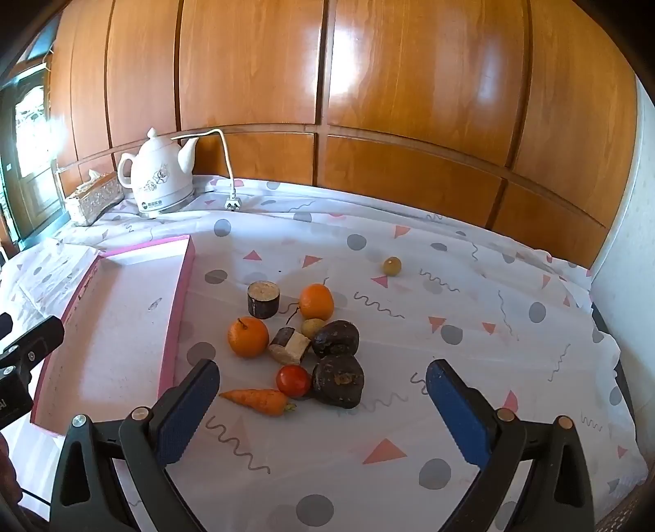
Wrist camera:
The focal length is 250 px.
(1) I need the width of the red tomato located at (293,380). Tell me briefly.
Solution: Measured across, the red tomato located at (293,380) comes to 3.1 cm.
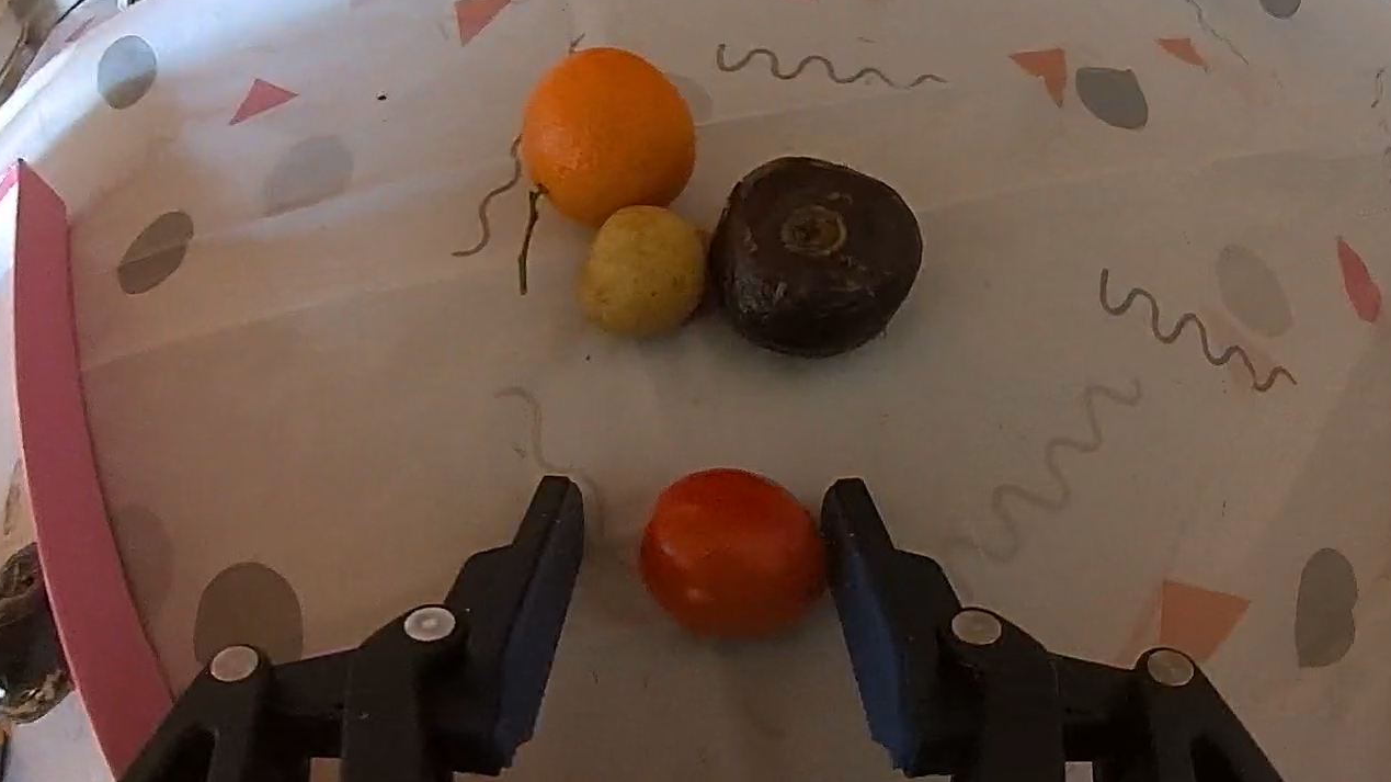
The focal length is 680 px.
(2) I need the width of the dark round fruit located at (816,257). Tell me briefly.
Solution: Measured across, the dark round fruit located at (816,257) comes to 4.1 cm.
